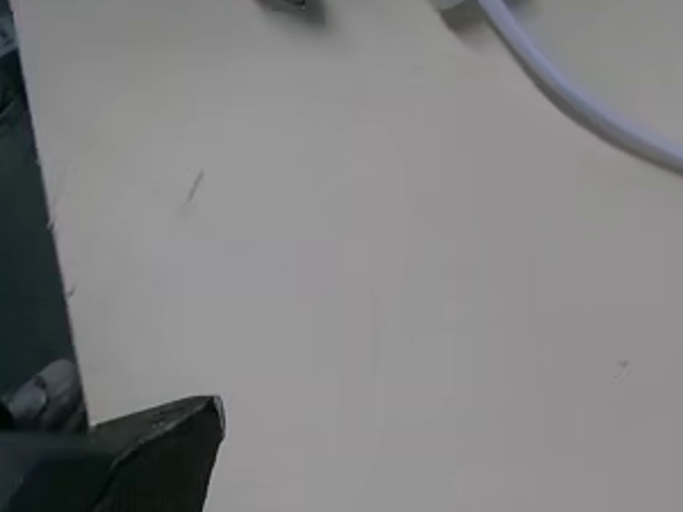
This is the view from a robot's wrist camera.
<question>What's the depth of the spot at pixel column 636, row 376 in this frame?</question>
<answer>18.5 centimetres.</answer>
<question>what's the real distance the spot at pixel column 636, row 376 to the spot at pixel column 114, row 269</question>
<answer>14.6 centimetres.</answer>
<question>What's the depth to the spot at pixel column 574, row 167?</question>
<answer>22.6 centimetres.</answer>
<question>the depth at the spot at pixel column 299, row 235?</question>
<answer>24.3 centimetres.</answer>
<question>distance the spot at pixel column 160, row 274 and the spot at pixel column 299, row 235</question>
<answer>4.0 centimetres.</answer>
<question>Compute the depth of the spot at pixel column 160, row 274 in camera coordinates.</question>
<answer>25.1 centimetres.</answer>
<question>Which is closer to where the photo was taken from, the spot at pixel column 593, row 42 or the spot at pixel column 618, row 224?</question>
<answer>The spot at pixel column 618, row 224.</answer>
